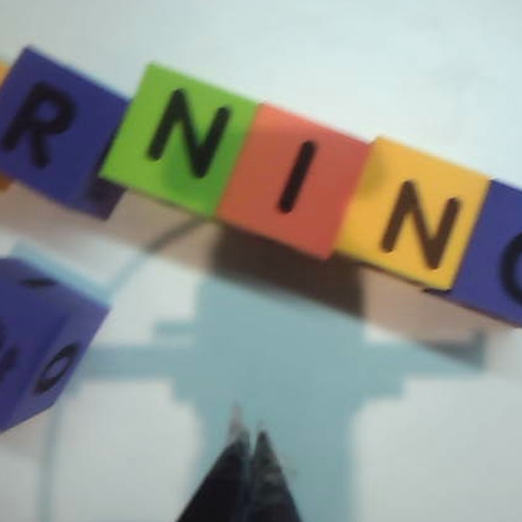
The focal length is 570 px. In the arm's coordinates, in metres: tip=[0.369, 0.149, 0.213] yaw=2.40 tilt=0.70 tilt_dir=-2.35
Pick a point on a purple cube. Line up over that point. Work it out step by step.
Purple cube: at (44, 132)
Going straight down, the gripper lands at: (276, 356)
Offset right in the image ≈ -0.098 m
Offset up in the image ≈ 0.094 m
Image right, in the arm's axes = (cos(yaw), sin(yaw)) = (cos(2.40), sin(2.40)) = (-0.737, 0.675)
Image up, in the arm's axes = (-sin(yaw), cos(yaw)) = (-0.675, -0.737)
Move = offset right × image right + offset up × image up = -0.098 × (-0.737, 0.675) + 0.094 × (-0.675, -0.737) = (0.009, -0.135) m
Goal = tip + move = (0.369, 0.149) + (0.009, -0.135) = (0.378, 0.014) m
Distance to move = √(0.009² + (-0.135)²) = 0.135 m
Lined up already (within 0.02 m)? 0.135 ≥ 0.02, so no
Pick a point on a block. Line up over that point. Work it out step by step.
Block: at (0, 342)
Going straight down, the gripper lands at: (276, 356)
Offset right in the image ≈ -0.111 m
Offset up in the image ≈ 0.007 m
Image right, in the arm's axes = (cos(yaw), sin(yaw)) = (cos(2.40), sin(2.40)) = (-0.737, 0.675)
Image up, in the arm's axes = (-sin(yaw), cos(yaw)) = (-0.675, -0.737)
Move = offset right × image right + offset up × image up = -0.111 × (-0.737, 0.675) + 0.007 × (-0.675, -0.737) = (0.077, -0.080) m
Goal = tip + move = (0.369, 0.149) + (0.077, -0.080) = (0.446, 0.069) m
Distance to move = √(0.077² + (-0.080)²) = 0.111 m
Lined up already (within 0.02 m)? 0.111 ≥ 0.02, so no
